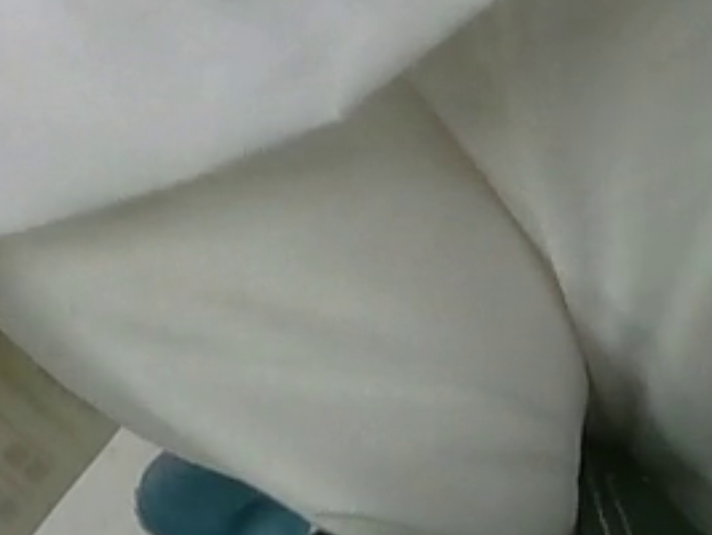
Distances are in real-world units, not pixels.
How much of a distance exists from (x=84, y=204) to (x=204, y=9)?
0.075 ft

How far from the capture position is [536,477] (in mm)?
110

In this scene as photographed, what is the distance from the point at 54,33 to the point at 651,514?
0.254 ft

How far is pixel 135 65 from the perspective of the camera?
0.355 ft

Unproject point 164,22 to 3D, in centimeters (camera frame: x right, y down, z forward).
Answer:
(-1.8, -2.3, 10.7)

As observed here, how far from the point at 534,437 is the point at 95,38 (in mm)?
60

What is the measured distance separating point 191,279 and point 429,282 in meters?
0.025

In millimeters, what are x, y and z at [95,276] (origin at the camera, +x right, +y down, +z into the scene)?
(-28, 1, 119)

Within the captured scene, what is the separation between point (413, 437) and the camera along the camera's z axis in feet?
0.352

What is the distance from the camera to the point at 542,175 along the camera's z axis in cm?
11.3

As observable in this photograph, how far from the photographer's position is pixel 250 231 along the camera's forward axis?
0.113 metres

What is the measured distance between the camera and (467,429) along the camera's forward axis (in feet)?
0.355

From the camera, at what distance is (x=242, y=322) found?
0.114 metres

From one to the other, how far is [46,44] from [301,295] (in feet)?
0.117

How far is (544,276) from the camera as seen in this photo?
0.116 m

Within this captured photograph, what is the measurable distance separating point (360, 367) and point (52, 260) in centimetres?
3.7

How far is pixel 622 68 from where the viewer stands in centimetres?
10.8

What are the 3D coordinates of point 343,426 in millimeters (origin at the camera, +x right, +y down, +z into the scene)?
(-1, 17, 109)
